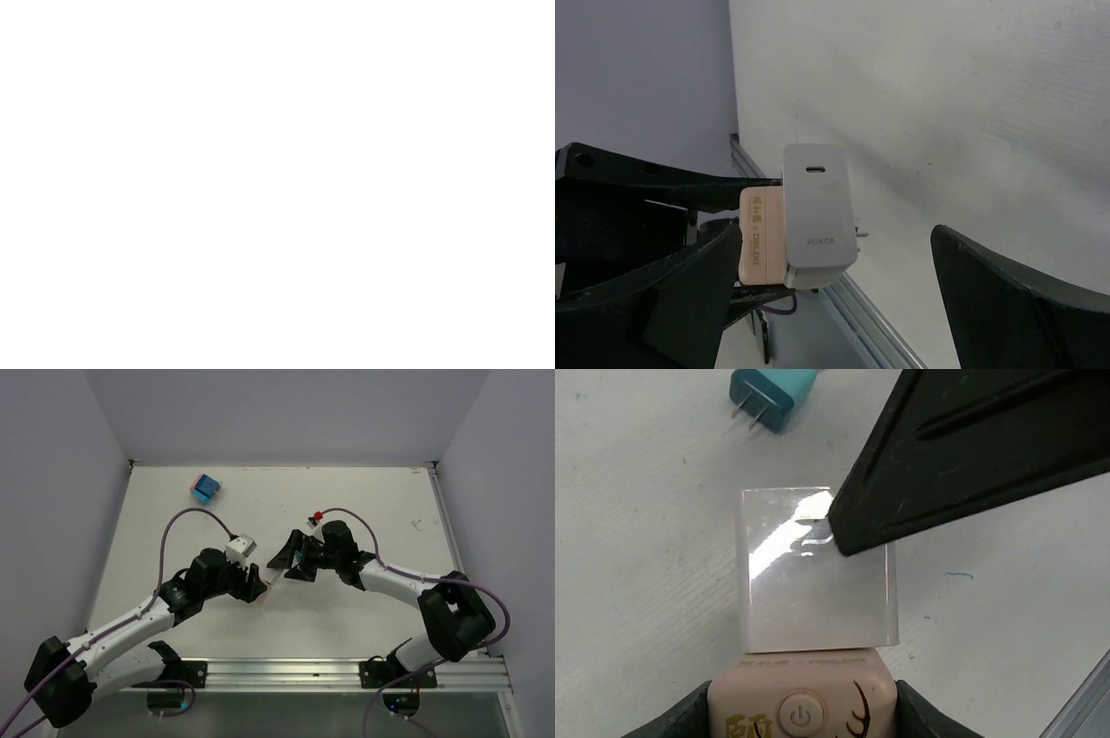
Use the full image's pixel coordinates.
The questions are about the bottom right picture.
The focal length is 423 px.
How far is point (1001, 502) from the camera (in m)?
0.10
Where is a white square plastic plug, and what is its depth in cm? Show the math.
Location: (818, 575)
Edges: (812, 486), (820, 650)
Size in pixels = √((820 − 812)² + (650 − 486)²) = 164 px
Real size ≈ 5.4 cm
Depth = focal length × real size ÷ size in pixels = 423 × 5.4 ÷ 164 = 13.9 cm
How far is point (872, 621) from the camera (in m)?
0.14
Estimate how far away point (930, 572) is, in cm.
30.9
